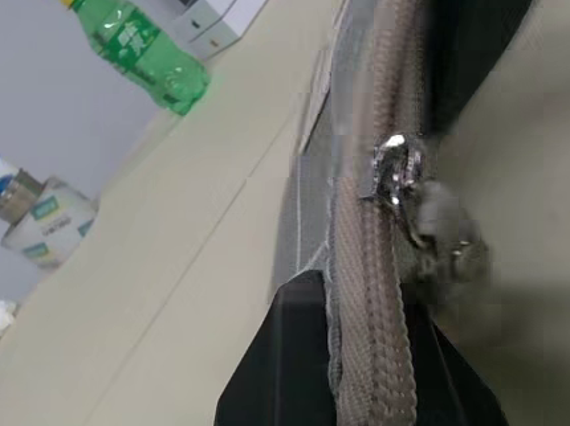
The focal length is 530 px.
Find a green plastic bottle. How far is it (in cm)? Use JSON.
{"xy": [125, 39], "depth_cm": 48.6}
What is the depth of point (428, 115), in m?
0.073
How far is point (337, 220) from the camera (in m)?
0.067
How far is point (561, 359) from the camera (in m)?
0.113
